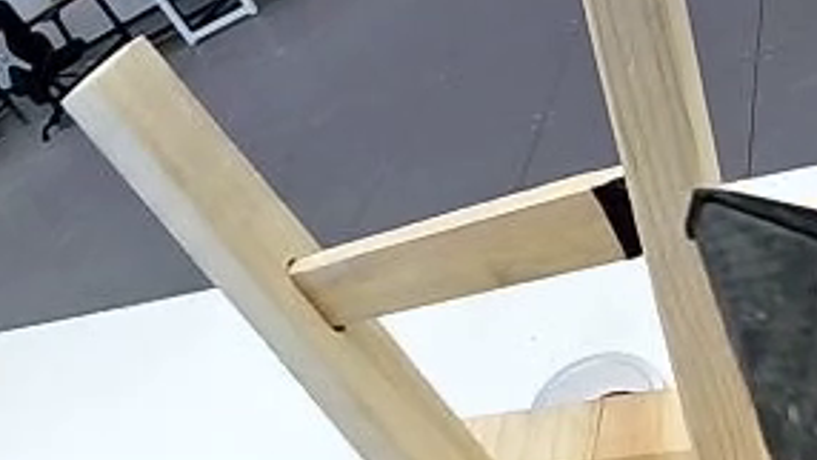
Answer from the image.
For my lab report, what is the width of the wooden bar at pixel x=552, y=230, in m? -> 0.024 m
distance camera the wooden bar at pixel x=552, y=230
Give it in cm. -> 23.3 cm
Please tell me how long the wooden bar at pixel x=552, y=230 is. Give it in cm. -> 9.5 cm
